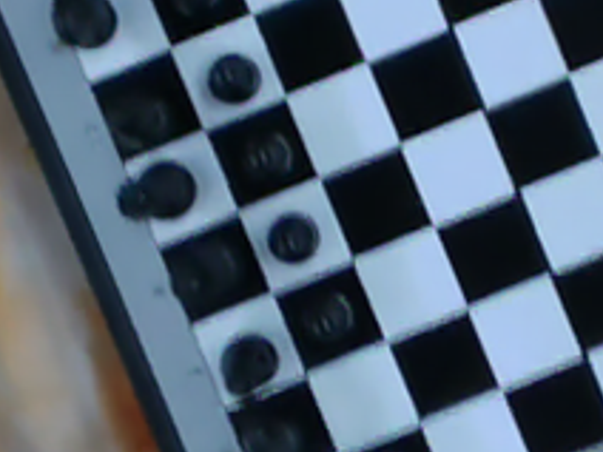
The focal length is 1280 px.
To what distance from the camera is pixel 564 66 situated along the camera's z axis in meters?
0.32

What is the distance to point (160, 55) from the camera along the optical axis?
0.33 meters

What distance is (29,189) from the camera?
349 mm

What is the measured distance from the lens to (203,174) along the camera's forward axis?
1.072 feet

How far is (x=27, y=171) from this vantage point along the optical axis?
349 millimetres

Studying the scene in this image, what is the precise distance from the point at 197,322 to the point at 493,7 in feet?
0.36

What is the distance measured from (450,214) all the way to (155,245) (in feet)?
0.25

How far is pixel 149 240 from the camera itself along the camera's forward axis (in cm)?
32.9

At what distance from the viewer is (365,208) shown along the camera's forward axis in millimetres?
325

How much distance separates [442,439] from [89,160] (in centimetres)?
11.4

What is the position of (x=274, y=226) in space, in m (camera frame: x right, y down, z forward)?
(-0.007, 0.000, 0.322)

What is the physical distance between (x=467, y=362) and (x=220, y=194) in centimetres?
7.6

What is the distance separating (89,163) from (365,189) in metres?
0.07

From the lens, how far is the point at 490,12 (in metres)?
0.32

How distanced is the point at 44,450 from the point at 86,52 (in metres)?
0.11

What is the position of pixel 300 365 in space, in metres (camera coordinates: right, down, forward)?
(0.000, 0.035, 0.329)

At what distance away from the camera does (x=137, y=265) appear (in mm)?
330

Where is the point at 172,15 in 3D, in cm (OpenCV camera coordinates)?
(-3.2, -5.3, 32.4)
